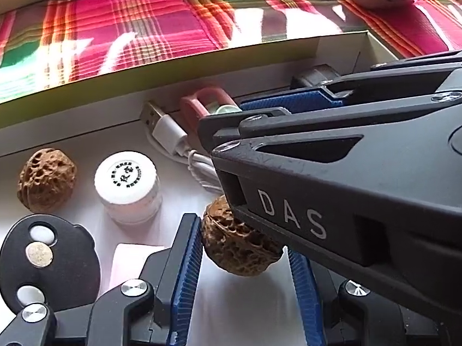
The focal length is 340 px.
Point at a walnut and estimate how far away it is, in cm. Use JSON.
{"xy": [236, 248], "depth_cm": 10.2}
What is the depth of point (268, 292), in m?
0.12
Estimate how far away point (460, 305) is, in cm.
3.1
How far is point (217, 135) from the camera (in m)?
0.12
